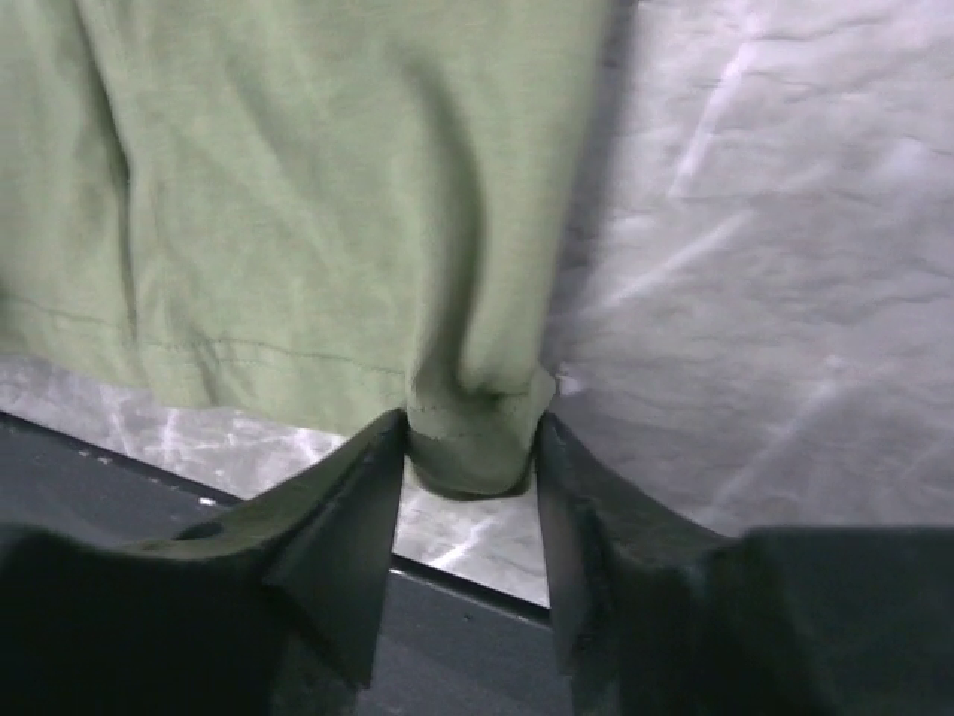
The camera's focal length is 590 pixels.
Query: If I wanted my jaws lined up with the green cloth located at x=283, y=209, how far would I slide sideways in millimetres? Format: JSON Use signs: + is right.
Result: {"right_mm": -48}
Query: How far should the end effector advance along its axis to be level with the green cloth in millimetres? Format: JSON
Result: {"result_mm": 44}
